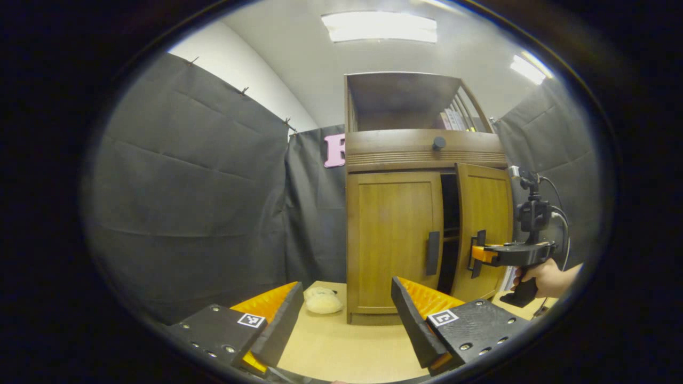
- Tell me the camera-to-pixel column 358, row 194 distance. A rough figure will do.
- 56cm
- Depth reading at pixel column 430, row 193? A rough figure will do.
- 52cm
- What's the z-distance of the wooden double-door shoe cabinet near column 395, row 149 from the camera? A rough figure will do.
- 55cm
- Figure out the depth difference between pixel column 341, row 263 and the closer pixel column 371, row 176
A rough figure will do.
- 65cm
